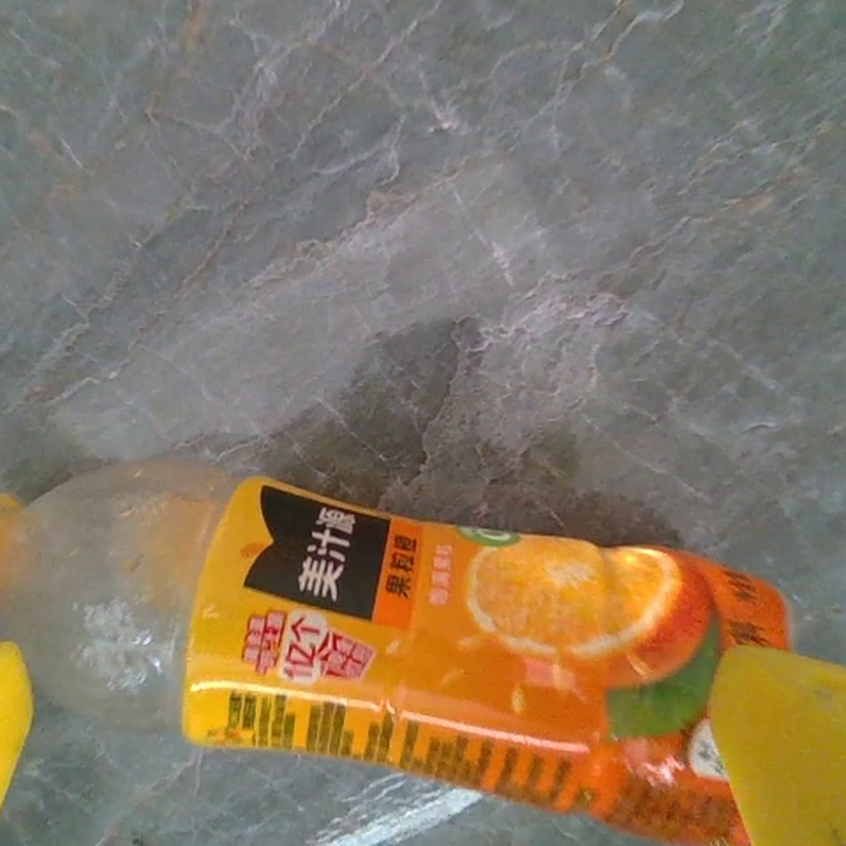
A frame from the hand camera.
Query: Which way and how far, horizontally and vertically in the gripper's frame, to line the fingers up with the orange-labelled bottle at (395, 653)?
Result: right 0.5cm, down 3.1cm
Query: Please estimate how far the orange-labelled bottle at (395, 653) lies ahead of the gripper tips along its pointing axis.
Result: approx. 3.6cm
